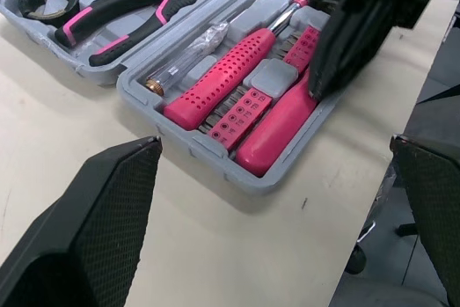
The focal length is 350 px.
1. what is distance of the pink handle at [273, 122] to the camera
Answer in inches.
Depth: 8.0 in.
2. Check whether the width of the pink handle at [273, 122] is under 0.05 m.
yep
